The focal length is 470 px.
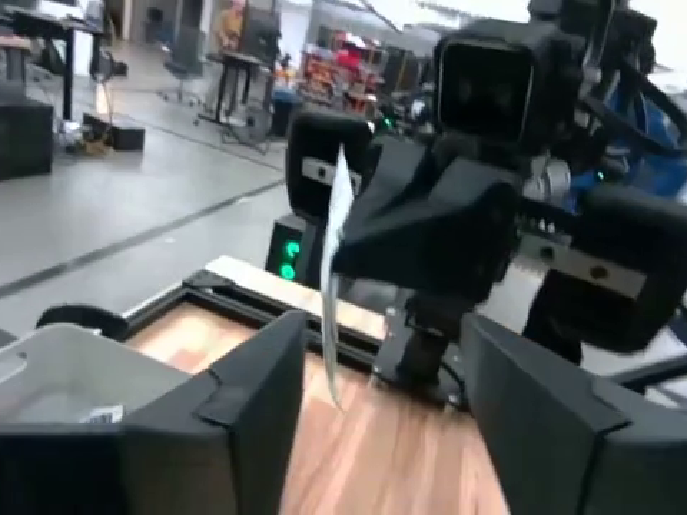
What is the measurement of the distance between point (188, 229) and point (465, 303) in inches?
121.13

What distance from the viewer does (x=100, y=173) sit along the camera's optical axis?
3577 mm

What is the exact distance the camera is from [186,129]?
210.87 inches

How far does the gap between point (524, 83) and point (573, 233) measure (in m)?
0.07

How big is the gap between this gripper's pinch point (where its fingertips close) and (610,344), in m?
0.12

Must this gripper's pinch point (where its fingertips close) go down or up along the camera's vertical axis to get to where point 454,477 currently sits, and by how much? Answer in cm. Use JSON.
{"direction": "down", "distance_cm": 23.1}

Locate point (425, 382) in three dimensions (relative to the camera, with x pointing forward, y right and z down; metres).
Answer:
(0.644, 0.115, 0.175)

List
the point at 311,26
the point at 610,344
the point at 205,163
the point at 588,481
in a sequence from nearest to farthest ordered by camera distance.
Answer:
the point at 588,481 < the point at 610,344 < the point at 205,163 < the point at 311,26

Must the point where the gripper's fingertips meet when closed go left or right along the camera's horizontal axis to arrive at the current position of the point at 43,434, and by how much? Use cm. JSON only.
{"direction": "left", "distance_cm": 3.4}

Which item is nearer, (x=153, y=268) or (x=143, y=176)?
(x=153, y=268)

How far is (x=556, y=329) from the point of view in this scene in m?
0.19

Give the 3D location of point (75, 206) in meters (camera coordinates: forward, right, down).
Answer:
(2.951, -1.708, -0.323)

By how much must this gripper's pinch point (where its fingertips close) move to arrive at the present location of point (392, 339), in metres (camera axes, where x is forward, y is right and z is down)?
(0.606, 0.065, 0.107)

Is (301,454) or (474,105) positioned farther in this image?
(301,454)

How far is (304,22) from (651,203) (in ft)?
17.81

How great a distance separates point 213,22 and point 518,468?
5.94m

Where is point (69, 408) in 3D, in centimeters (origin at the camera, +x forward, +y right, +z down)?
(46.7, -27.8, 15.3)

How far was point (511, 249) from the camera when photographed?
193mm

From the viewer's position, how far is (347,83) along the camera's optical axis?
198.39 inches

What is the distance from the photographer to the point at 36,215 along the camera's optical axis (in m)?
2.72

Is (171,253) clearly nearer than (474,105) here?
No

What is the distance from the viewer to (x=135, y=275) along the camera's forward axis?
94.68 inches

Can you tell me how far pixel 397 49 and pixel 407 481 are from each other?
498.9 cm

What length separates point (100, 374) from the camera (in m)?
0.47

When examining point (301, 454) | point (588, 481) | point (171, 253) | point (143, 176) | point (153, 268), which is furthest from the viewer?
point (143, 176)

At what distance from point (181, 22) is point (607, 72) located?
236.30 inches

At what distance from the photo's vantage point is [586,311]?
0.19m
